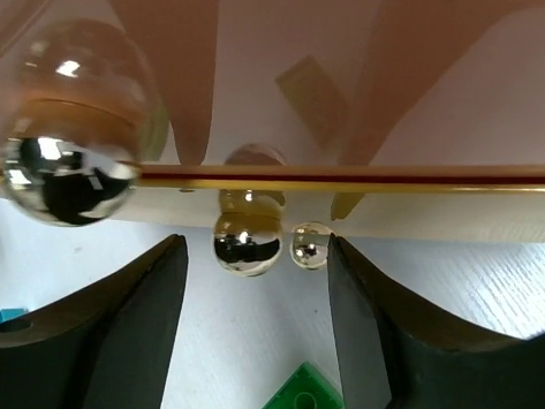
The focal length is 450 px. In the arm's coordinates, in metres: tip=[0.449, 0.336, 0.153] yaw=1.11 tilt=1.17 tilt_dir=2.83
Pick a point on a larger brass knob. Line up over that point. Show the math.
Larger brass knob: pixel (68, 173)
Where the gripper would land: (256, 247)
Error right in the picture ≈ 0.000 m
Error up in the picture ≈ 0.000 m
Picture right, in the arm's axes = (cos(yaw), sin(yaw)) = (cos(1.11), sin(1.11)) = (0.445, 0.896)
Picture up, in the arm's axes = (-sin(yaw), cos(yaw)) = (-0.896, 0.445)
Move = error right × picture right + error up × picture up = 0.000 × (0.445, 0.896) + 0.000 × (-0.896, 0.445) = (0.000, 0.000) m
New position = tip + move = (0.449, 0.336) + (0.000, 0.000) = (0.449, 0.336) m
Distance to move = √(0.000² + 0.000²) = 0.000 m
Lined up to begin with (within 0.02 m)? 0.000 < 0.02, so yes
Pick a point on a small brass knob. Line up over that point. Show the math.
Small brass knob: pixel (247, 241)
Where the gripper would land: (256, 247)
Error right in the picture ≈ 0.002 m
Error up in the picture ≈ 0.000 m
Picture right, in the arm's axes = (cos(yaw), sin(yaw)) = (cos(1.11), sin(1.11)) = (0.445, 0.896)
Picture up, in the arm's axes = (-sin(yaw), cos(yaw)) = (-0.896, 0.445)
Move = error right × picture right + error up × picture up = 0.002 × (0.445, 0.896) + 0.000 × (-0.896, 0.445) = (0.001, 0.002) m
New position = tip + move = (0.449, 0.336) + (0.001, 0.002) = (0.450, 0.338) m
Distance to move = √(0.001² + 0.002²) = 0.002 m
Lined up to begin with (within 0.02 m)? 0.002 < 0.02, so yes
